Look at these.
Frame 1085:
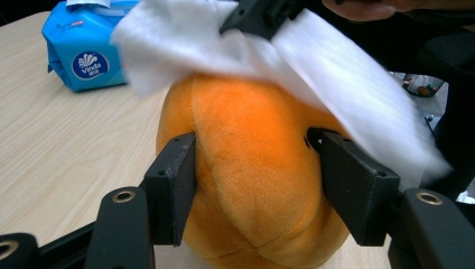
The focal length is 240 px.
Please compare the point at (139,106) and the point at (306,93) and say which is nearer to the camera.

the point at (306,93)

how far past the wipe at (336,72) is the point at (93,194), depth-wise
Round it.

8 centimetres

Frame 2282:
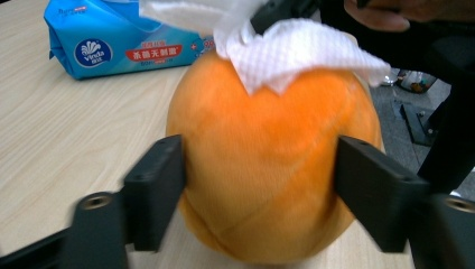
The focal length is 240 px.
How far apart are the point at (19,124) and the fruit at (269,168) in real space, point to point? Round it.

25 centimetres

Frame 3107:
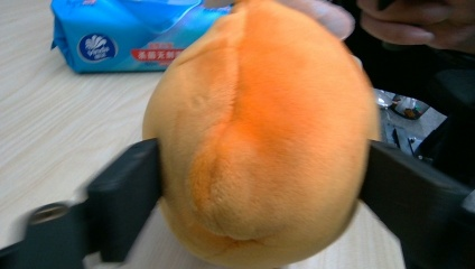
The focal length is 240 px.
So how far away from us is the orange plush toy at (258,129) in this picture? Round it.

7 centimetres

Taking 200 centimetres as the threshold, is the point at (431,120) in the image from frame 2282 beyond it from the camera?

no

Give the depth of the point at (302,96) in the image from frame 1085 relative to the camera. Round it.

9 centimetres

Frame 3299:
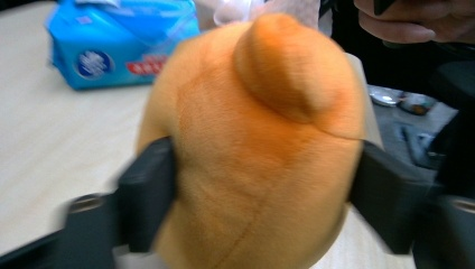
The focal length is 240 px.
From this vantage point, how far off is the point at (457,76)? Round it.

28 centimetres

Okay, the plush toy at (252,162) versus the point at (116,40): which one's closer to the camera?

the plush toy at (252,162)

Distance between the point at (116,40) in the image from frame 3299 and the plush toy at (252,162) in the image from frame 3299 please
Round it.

23 centimetres

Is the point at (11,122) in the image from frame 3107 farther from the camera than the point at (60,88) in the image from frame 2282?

no

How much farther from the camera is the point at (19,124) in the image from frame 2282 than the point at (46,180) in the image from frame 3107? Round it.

5 centimetres

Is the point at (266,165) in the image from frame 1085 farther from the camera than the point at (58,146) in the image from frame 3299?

no

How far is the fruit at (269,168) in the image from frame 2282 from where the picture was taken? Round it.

8 centimetres

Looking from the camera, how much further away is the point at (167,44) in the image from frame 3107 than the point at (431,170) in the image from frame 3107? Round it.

19 centimetres

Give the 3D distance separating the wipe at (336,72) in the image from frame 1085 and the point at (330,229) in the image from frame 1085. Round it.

6 centimetres

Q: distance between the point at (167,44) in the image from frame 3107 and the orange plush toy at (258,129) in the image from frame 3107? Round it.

23 centimetres

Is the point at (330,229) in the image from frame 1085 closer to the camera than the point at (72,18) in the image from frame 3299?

yes

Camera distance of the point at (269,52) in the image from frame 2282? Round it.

11 centimetres

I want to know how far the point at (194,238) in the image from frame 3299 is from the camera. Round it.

8 centimetres

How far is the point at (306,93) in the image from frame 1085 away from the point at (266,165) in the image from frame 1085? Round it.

3 centimetres

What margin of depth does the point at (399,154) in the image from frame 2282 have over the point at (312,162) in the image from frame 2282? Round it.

99 centimetres

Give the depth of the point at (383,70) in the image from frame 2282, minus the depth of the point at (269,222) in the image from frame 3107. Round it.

5 centimetres

